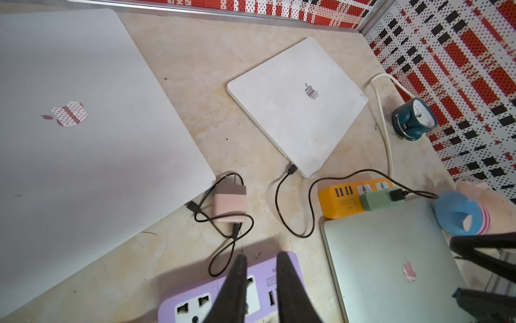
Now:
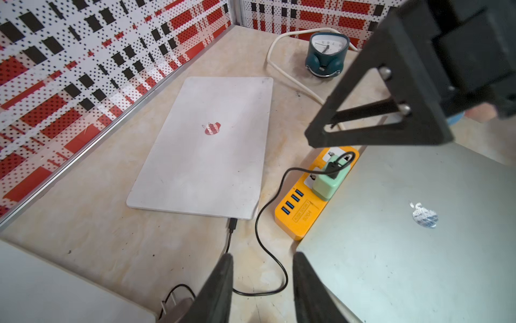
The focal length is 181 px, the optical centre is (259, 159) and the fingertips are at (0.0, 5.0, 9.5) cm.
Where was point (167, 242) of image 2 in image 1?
[240, 140]
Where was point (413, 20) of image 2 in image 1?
out of view
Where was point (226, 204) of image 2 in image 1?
[296, 152]
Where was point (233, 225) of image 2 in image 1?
[292, 170]
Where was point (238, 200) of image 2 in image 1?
[305, 158]
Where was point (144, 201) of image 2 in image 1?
[241, 96]
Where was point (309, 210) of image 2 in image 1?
[351, 206]
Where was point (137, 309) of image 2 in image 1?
[206, 165]
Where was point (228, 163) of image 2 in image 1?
[310, 127]
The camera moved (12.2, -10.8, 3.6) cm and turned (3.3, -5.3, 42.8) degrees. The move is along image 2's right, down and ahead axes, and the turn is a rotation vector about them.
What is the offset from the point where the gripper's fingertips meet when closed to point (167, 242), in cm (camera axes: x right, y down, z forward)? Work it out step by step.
Match in image 1: (240, 140)
Lens distortion: small
With the camera's turn undone = (240, 140) rotated by (-3.3, 5.3, -42.8) degrees = (251, 161)
Shift in x = 251 - 167 = 84 px
Pixels from centre = 251 - 259 = -8 px
Depth = (focal length · move right - pixels from centre · move ahead) / shift = (181 · 12.2 - (-8) · 3.6) / 84 = (2208.2 - (-28.8)) / 84 = 2237 / 84 = 26.6 cm
Right of the camera ≈ -13.5 cm
Down from the camera ≈ 11.5 cm
Offset = (right, down, depth) - fingertips = (-13.5, 11.5, 26.6) - (0.0, 5.0, 9.5) = (-13.5, 6.5, 17.1) cm
Between the fingers? no
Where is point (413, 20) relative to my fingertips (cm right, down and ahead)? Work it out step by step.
Match in image 1: out of view, so can't triangulate
Estimated depth ≈ 8.0 cm
Right of the camera ≈ 6.8 cm
Down from the camera ≈ -5.8 cm
Offset = (right, down, depth) - fingertips = (6.8, -5.8, 8.0) - (0.0, 5.0, 9.5) = (6.8, -10.8, -1.5) cm
Between the fingers? no
